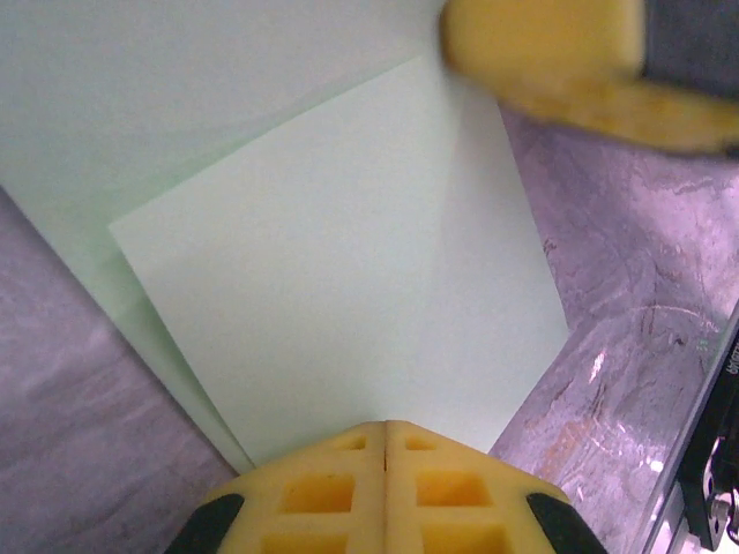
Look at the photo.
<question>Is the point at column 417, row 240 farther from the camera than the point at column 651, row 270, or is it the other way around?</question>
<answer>point at column 651, row 270</answer>
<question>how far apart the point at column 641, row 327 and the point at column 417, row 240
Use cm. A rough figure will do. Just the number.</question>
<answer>13</answer>
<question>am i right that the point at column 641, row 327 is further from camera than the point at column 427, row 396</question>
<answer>Yes</answer>
